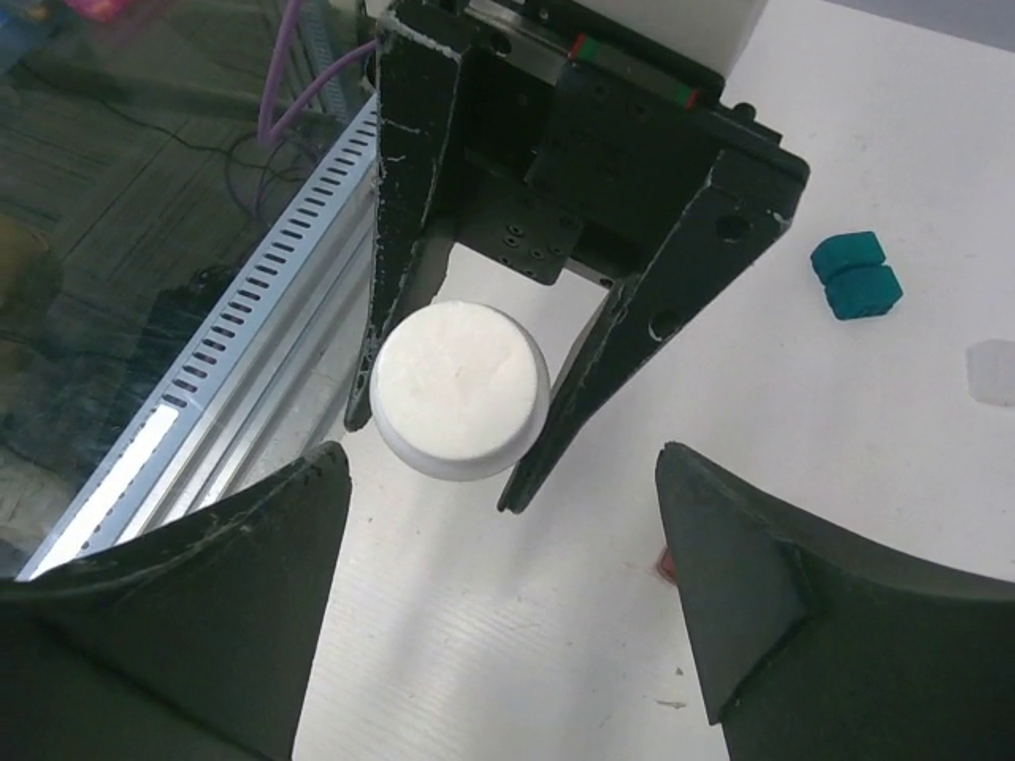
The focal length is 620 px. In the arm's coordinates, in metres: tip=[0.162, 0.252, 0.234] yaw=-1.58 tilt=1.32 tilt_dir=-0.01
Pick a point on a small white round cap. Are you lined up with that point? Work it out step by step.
Small white round cap: at (460, 379)
Where the gripper would land if it went straight down: (504, 457)
Gap right in the image ≈ -0.010 m
Gap up in the image ≈ 0.017 m
Image right, in the arm's axes = (cos(yaw), sin(yaw)) = (cos(-1.58), sin(-1.58)) = (-0.009, -1.000)
Image up, in the arm's axes = (-sin(yaw), cos(yaw)) = (1.000, -0.009)
Move = gap right × image right + gap up × image up = -0.010 × (-0.009, -1.000) + 0.017 × (1.000, -0.009) = (0.017, 0.010) m
New position = tip + move = (0.162, 0.252) + (0.017, 0.010) = (0.179, 0.262) m
Length of the move = √(0.017² + 0.010²) = 0.01972 m
Lined up (within 0.02 m)? 0.01972 < 0.02, so yes
